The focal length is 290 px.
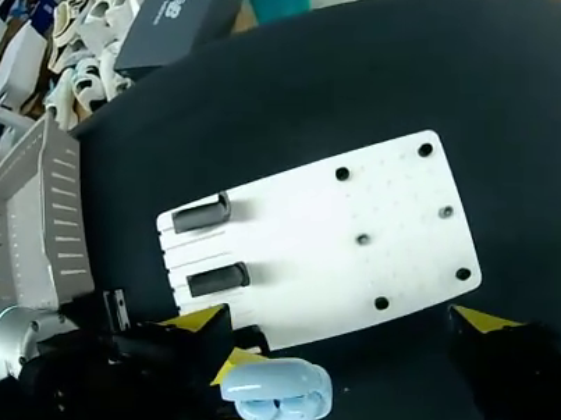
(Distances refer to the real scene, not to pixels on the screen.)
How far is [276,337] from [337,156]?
17.9 centimetres

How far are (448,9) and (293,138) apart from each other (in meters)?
0.259

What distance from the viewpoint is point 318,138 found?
27.5 centimetres

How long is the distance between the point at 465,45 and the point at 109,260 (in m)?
0.501

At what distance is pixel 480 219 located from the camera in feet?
0.759

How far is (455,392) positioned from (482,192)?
214 mm

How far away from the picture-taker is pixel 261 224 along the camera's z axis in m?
0.272

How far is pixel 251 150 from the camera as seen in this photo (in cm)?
29.0

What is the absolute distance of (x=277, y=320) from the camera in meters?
0.261

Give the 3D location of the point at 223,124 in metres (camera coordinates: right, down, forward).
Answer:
(-0.063, -0.090, 0.301)

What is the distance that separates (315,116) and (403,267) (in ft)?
0.549

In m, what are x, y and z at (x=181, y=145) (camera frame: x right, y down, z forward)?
(-0.113, -0.070, 0.311)

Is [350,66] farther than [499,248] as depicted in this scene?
Yes

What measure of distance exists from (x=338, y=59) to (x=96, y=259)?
1.254ft

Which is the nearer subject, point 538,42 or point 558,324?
point 558,324

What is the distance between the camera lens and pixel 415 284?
235 millimetres

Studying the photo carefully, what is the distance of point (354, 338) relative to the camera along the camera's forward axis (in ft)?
0.823

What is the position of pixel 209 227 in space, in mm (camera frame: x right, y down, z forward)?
(-70, 17, 283)

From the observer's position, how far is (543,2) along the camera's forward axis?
0.218 m

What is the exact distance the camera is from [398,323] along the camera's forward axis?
0.793 ft

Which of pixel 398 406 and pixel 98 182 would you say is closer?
pixel 398 406
